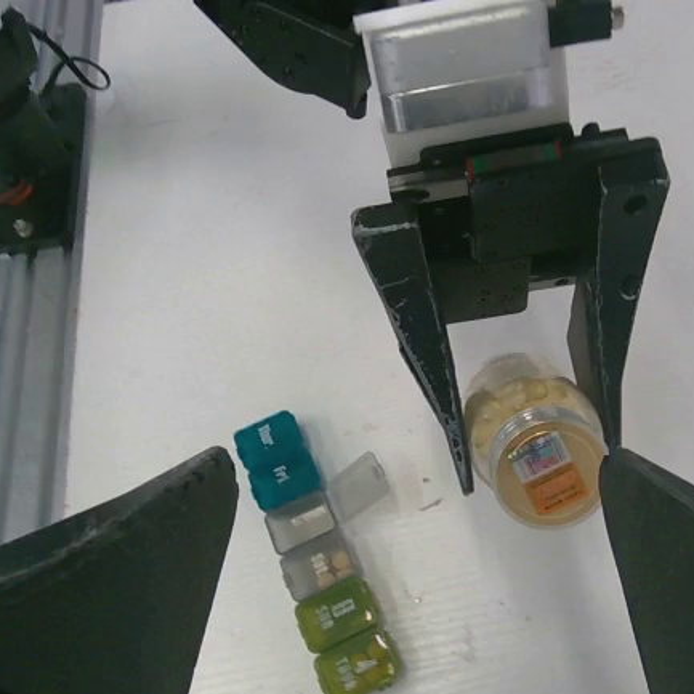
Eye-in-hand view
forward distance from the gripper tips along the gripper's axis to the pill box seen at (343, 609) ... 0.040 m
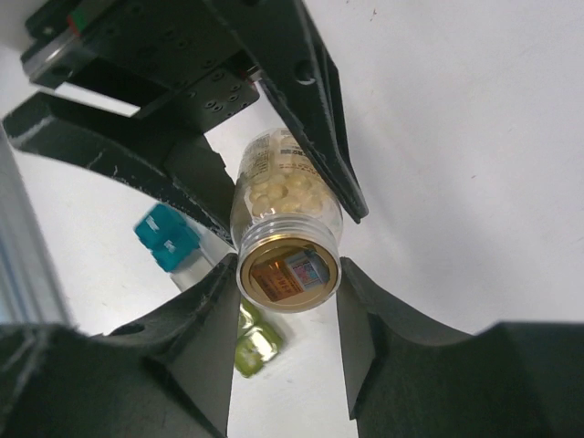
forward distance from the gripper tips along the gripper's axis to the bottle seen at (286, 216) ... 0.005 m
